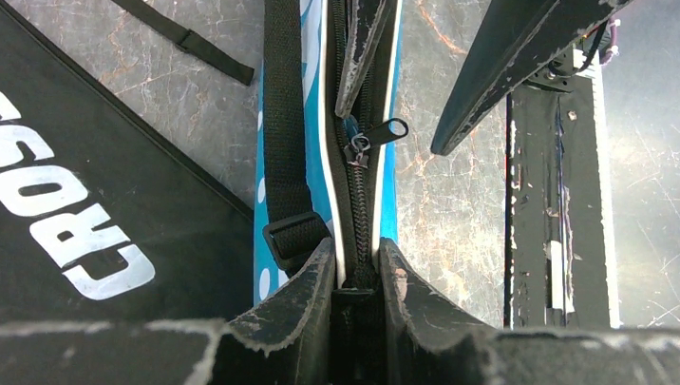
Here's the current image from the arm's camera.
How far is pixel (x=79, y=188) from where the picture was taken in inches? Reply in plain English. Answer: It's roughly 13.2 in from the lens.
Is the distance from the camera to the loose black strap at pixel (x=159, y=24) greater than the distance to pixel (x=285, y=193)? Answer: yes
Q: distance between pixel (x=285, y=193) and the loose black strap at pixel (x=159, y=24) in inches? Reply in plain English. Answer: I get 13.0 in.
Let me know the depth of pixel (x=53, y=203). Give it in inches. Reply in plain English. Answer: It's roughly 12.8 in from the lens.
the depth at pixel (x=204, y=104) in inches? Reply in plain English. Answer: Roughly 15.5 in from the viewpoint.
Need depth of pixel (x=236, y=284) from the camera. Give it in inches. Reply in plain English. Answer: Its depth is about 13.3 in.
